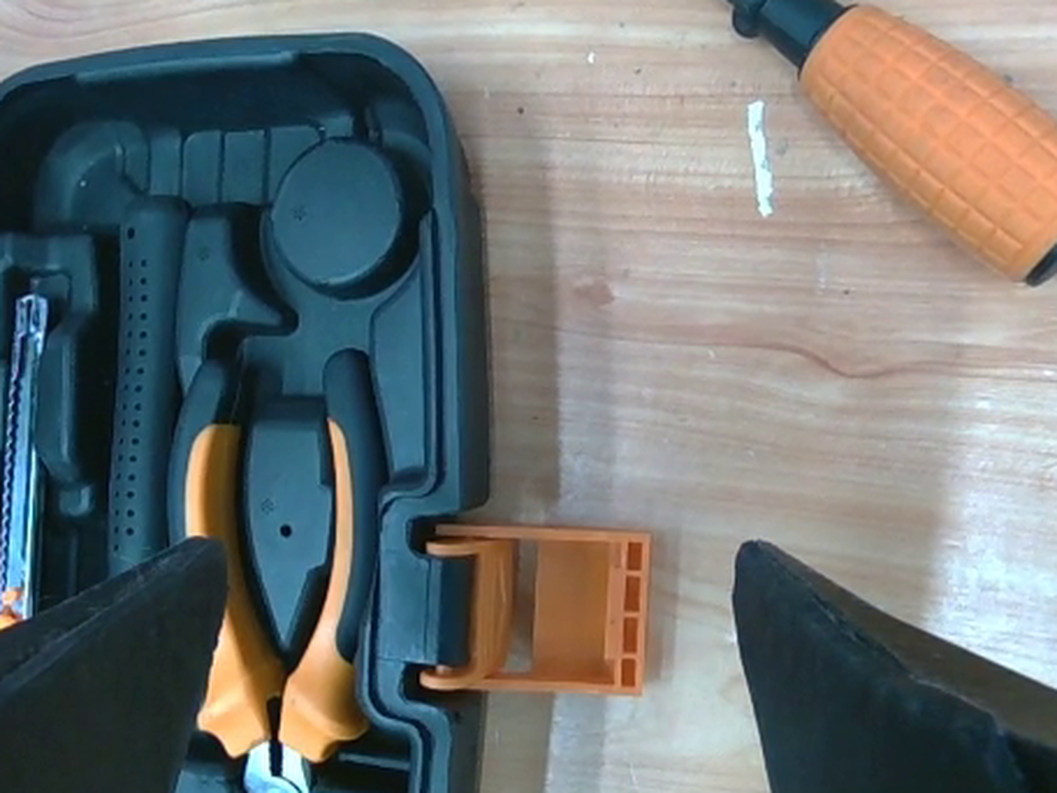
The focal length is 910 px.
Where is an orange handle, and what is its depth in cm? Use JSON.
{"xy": [246, 678], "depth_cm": 20.6}
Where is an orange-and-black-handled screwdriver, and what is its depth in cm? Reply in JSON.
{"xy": [977, 156], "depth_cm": 16.3}
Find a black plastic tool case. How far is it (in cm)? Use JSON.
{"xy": [276, 172], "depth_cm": 23.3}
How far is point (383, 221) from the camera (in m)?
0.21
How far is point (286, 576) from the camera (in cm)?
21.0
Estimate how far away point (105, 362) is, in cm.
23.0
